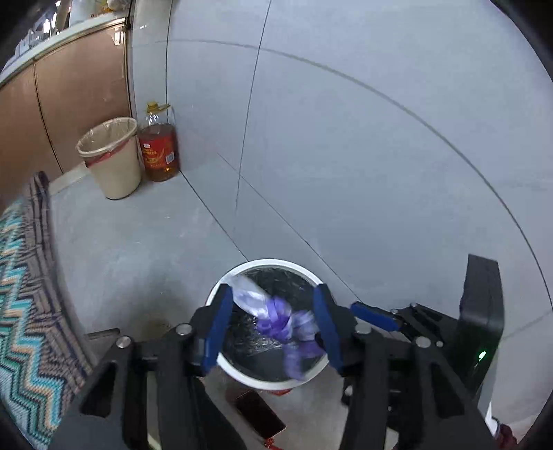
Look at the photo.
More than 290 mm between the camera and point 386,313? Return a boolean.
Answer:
False
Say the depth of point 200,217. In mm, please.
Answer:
781 mm.
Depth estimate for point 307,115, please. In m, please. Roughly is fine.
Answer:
0.27 m.
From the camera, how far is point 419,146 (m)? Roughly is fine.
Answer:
0.18 m.
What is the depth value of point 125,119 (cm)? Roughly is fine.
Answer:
64 cm.
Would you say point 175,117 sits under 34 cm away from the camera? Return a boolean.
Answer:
False
